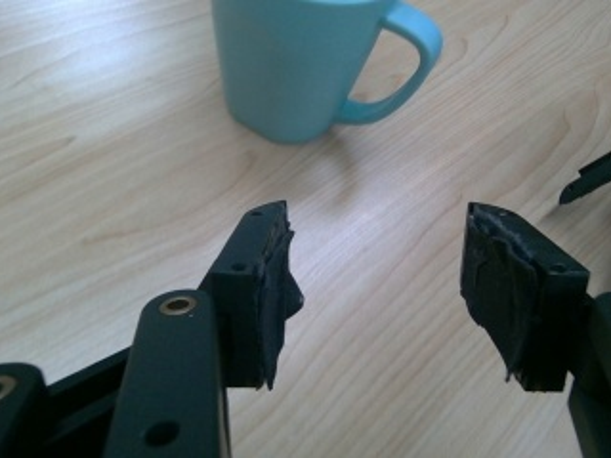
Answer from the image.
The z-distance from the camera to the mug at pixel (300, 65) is 7.6 inches.
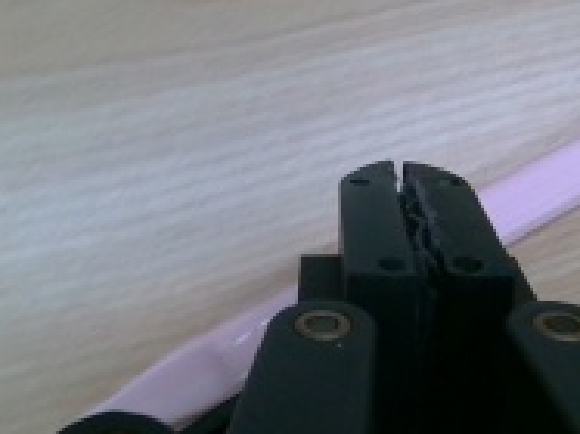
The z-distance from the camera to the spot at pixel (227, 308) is 5.0 inches.
